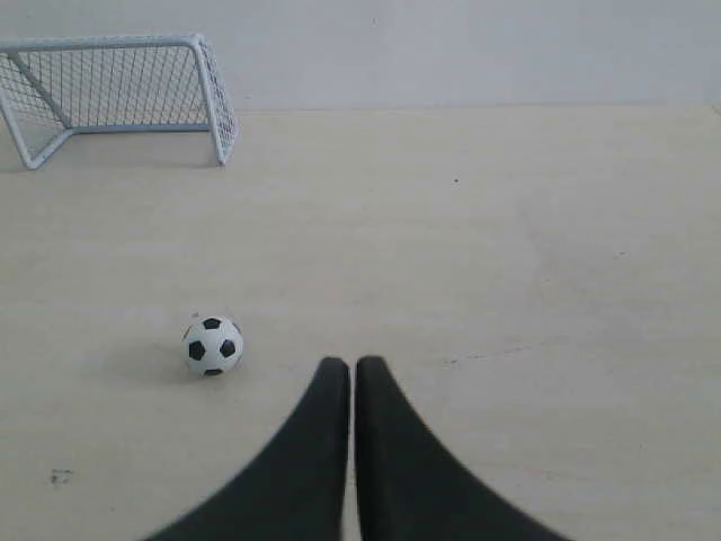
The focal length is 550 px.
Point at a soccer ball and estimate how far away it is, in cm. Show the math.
Position in the image: (212, 344)
Opposite edges: (213, 316), (213, 375)
Apparent size = 375 - 316 = 59 px
Real size ≈ 3.5 cm
Depth = focal length · real size / apparent size = 550 · 3.5 / 59 = 32.6 cm
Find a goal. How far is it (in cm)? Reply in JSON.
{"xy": [125, 96], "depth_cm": 66.4}
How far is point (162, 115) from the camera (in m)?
0.669
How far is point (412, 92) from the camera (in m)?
0.658
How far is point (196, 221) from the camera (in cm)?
48.8
